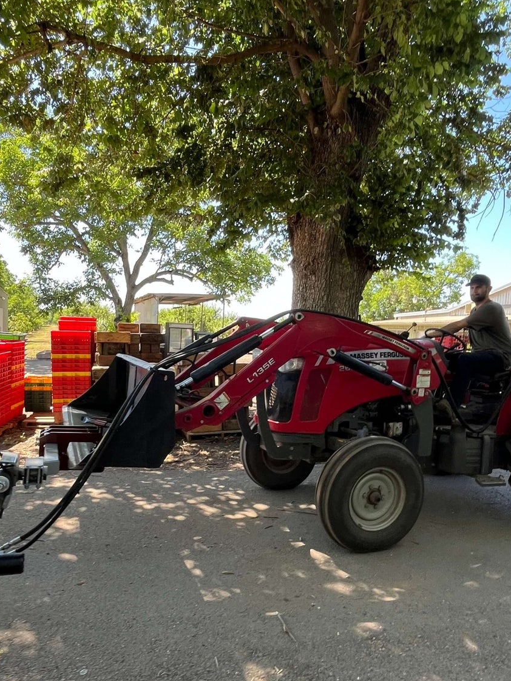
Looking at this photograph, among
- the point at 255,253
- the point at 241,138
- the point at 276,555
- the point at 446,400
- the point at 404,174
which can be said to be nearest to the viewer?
the point at 276,555

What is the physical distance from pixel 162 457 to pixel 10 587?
1.23 m

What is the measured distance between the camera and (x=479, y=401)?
5542mm

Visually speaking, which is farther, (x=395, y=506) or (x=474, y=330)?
(x=474, y=330)

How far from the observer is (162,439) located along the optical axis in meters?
3.64

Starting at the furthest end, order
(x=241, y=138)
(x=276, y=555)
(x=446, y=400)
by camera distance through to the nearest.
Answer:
(x=241, y=138), (x=446, y=400), (x=276, y=555)

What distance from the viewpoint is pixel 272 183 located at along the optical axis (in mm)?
8204

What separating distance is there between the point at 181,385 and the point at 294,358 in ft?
2.96

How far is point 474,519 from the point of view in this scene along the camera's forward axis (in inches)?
205

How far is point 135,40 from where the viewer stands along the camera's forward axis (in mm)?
8840

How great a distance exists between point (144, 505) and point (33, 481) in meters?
2.45

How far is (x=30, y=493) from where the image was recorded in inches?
217

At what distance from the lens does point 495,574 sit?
13.1 ft

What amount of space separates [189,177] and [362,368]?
557cm

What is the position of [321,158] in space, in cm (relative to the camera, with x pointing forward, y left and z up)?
(810, -88, 240)

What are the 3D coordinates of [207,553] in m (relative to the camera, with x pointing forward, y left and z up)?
(4.21, 0.35, -1.58)

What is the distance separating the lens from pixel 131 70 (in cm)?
878

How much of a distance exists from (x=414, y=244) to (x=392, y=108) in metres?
2.02

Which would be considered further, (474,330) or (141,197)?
(141,197)

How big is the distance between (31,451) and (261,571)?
14.5ft

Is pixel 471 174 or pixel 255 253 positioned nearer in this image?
pixel 471 174

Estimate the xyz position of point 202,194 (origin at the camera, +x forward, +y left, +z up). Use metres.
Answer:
(9.86, 0.88, 2.36)

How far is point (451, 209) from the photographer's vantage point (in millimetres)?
8752
